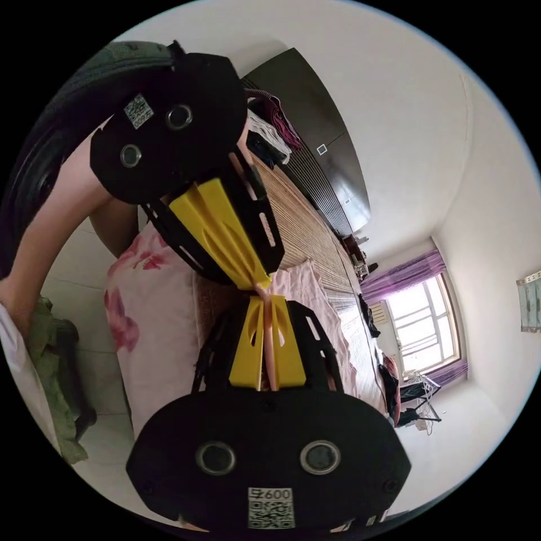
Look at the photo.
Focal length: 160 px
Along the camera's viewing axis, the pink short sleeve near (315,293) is 44 centimetres out.
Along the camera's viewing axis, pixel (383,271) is 356 centimetres out.
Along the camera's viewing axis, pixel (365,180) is 143 centimetres out.
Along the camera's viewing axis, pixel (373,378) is 76 centimetres out.
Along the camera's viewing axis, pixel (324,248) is 82 centimetres out.
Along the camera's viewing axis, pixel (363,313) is 118 centimetres out.
